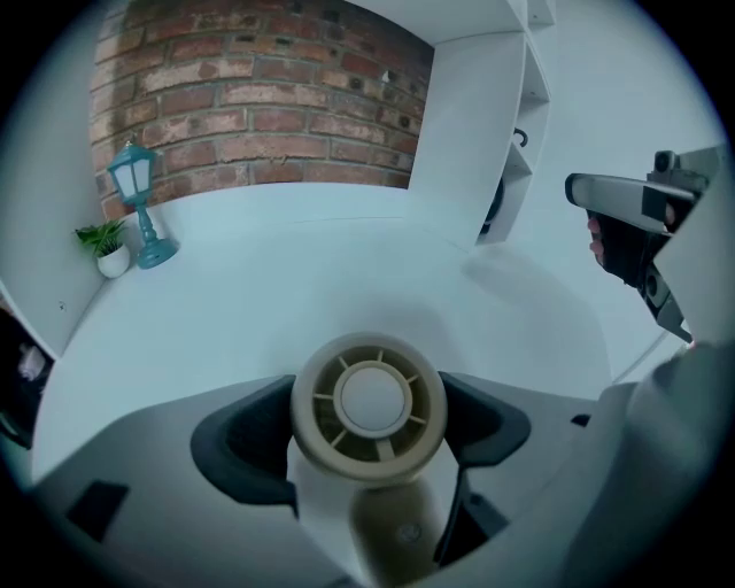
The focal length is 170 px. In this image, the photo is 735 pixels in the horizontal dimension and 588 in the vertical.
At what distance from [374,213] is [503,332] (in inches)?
15.70

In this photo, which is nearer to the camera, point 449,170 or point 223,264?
point 223,264

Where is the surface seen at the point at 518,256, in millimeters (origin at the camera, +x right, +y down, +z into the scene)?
(490, -117, 452)

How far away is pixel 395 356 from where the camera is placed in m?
0.08

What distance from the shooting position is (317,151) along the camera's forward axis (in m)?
0.35

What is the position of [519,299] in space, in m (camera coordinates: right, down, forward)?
(0.298, 0.013, 0.276)

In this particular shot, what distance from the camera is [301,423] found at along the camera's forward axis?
70 millimetres

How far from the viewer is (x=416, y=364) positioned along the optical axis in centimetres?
8.1

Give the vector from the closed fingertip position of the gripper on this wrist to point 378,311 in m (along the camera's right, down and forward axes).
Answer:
(0.005, -0.031, 0.089)

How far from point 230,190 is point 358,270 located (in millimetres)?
293

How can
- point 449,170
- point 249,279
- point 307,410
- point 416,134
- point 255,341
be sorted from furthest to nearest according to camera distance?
point 416,134 > point 449,170 > point 249,279 > point 255,341 > point 307,410

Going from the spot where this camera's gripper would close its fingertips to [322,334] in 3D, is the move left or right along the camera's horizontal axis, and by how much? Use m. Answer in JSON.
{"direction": "left", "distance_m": 0.051}

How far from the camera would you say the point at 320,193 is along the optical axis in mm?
348

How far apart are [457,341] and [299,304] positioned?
18.5 centimetres

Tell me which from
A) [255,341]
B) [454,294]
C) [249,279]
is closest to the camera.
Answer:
[255,341]

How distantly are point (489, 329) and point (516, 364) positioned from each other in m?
0.06

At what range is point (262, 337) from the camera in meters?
0.15

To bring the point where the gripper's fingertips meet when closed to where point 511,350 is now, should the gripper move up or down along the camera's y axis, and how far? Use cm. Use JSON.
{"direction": "down", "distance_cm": 2.3}

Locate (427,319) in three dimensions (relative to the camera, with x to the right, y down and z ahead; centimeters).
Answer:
(7.3, 3.3, 20.2)

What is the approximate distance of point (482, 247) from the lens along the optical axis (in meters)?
0.43

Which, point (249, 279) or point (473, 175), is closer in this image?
point (249, 279)

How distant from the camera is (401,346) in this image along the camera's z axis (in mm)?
85

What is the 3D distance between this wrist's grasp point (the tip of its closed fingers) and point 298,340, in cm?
8.5

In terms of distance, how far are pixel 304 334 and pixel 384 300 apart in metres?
0.10

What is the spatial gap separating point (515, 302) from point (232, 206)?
0.56 metres

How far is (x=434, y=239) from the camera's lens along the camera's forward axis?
1.315 ft

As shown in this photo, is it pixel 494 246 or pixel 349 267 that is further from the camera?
pixel 494 246
